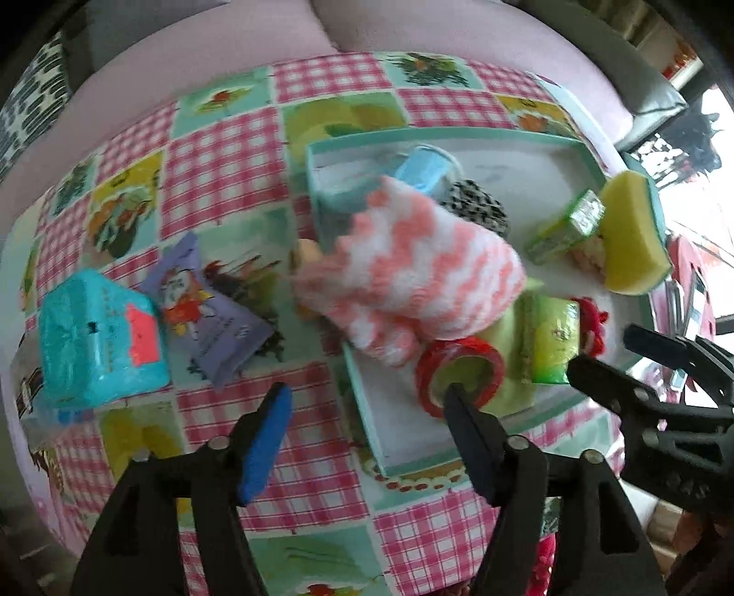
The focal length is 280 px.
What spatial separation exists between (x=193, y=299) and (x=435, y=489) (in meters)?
0.213

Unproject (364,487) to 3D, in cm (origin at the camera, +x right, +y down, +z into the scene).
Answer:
(-0.1, 12.2, 17.3)

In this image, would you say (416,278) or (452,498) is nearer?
(416,278)

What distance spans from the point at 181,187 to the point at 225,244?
86 mm

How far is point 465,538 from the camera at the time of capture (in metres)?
0.165

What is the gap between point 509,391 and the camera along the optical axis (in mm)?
181

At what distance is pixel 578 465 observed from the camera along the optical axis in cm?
5.8

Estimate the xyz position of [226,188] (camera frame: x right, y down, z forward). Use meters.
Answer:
(-0.116, -0.106, 0.198)

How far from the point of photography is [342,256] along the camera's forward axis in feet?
0.273

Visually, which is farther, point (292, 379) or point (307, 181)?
point (307, 181)

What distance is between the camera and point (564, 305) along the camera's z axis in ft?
0.555

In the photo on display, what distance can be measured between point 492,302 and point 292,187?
17.0cm

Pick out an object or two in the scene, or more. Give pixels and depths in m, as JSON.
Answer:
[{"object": "pink-and-white fuzzy sock", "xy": [413, 271], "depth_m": 0.088}]

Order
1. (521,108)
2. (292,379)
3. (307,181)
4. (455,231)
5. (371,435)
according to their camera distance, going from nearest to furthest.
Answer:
(455,231)
(371,435)
(292,379)
(307,181)
(521,108)

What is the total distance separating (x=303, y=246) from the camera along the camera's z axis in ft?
0.490

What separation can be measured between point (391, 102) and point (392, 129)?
4.2 centimetres

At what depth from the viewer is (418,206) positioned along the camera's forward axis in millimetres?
83

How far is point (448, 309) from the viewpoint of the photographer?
99mm
